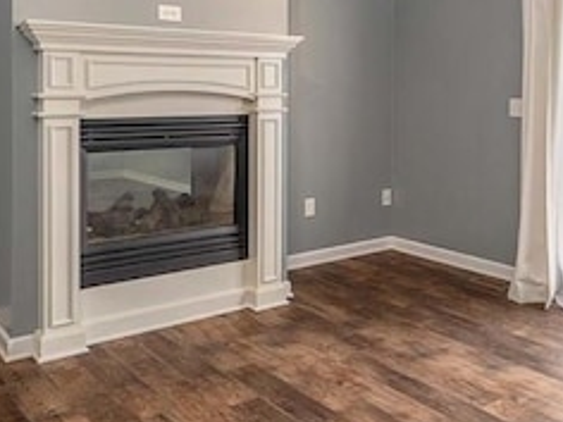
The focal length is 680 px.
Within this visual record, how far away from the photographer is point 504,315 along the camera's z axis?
3.82 m

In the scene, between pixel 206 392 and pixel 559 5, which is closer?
pixel 206 392

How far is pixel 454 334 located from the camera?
357 cm

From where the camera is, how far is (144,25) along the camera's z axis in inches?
142

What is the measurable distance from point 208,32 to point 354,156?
1.77 metres

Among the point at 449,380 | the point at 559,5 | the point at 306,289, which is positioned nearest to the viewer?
the point at 449,380

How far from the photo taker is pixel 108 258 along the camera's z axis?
372cm

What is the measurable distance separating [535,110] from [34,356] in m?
2.93

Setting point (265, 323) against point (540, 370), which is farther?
point (265, 323)

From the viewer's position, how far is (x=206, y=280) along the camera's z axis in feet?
13.3

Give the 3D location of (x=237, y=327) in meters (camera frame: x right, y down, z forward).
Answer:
(-0.20, 0.59, 3.84)

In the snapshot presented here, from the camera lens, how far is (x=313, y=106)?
15.9ft

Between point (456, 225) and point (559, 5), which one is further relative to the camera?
point (456, 225)

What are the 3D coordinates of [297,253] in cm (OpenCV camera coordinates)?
(14, 28, 493)

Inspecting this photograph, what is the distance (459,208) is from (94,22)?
106 inches

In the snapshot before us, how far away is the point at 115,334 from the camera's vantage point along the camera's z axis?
3.77m

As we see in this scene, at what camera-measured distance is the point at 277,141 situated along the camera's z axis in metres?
4.07

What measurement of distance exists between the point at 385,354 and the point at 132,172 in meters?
1.61

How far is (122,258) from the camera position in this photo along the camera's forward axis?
3.76 metres

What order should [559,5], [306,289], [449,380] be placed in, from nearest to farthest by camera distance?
[449,380]
[559,5]
[306,289]

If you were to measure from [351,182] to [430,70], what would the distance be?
1014mm

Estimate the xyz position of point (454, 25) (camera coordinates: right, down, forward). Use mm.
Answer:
(1220, -1306, 4564)

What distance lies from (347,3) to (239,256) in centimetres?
203
